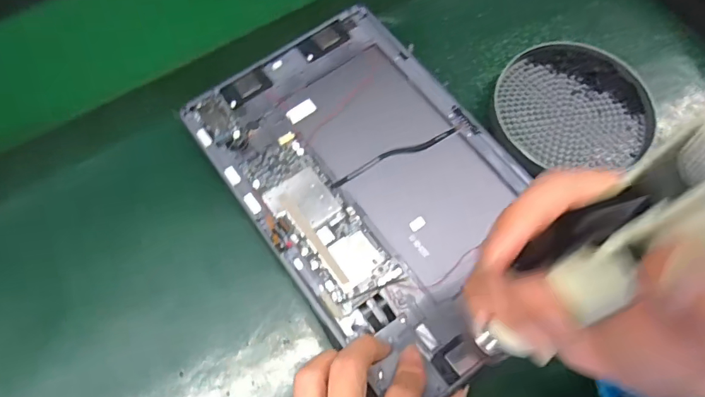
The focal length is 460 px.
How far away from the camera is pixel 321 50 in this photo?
35.2cm

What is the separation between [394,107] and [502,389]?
0.212m

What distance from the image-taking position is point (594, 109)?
0.366 m

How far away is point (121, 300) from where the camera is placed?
300mm

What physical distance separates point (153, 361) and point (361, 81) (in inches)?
9.63

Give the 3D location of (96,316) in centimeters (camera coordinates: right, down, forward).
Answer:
(-17.3, 7.9, 29.5)

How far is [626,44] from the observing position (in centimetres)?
40.6

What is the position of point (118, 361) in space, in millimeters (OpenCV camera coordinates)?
(-154, 107, 290)

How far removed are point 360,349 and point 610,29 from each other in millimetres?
349

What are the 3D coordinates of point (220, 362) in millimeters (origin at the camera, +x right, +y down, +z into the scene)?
(-87, 108, 296)

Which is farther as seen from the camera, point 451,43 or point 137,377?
point 451,43

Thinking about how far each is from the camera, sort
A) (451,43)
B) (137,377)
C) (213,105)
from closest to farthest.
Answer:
(137,377)
(213,105)
(451,43)

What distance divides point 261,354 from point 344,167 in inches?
5.40

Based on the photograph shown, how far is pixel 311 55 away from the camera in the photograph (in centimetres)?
35.0

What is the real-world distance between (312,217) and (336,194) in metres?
0.023

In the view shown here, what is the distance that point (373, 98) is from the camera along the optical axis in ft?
1.125

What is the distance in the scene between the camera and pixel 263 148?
32.1 centimetres

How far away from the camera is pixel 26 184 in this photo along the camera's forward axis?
32.1 cm

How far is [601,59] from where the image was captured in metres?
0.378

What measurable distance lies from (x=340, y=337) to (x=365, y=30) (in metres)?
0.229

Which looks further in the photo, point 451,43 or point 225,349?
point 451,43

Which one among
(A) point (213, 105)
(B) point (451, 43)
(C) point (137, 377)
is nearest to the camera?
(C) point (137, 377)
